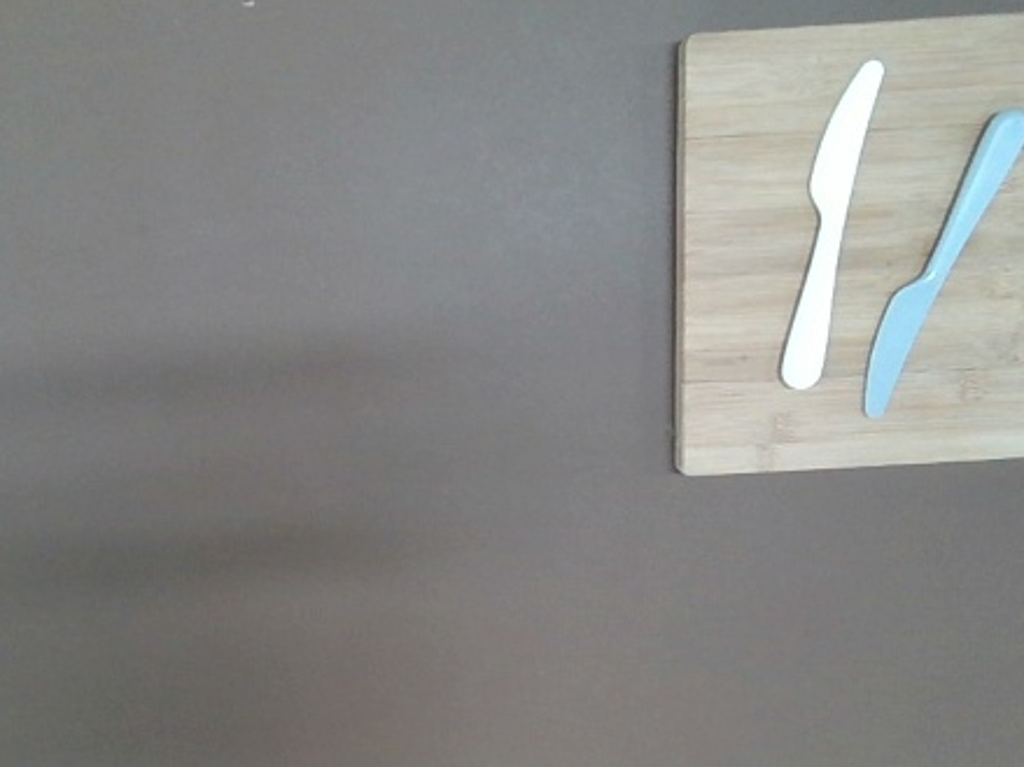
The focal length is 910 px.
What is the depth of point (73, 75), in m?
0.480
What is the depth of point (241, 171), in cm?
49.2
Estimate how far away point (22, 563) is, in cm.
54.7
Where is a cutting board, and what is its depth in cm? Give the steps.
Location: (1018, 369)
Edges: (909, 22), (932, 459)
Size in the image = √((932 − 909)² + (459 − 22)²) = 438 px
Actual size ≈ 23.7 cm
Depth = focal length × actual size / size in the image = 910 × 23.7 / 438 = 49.2 cm
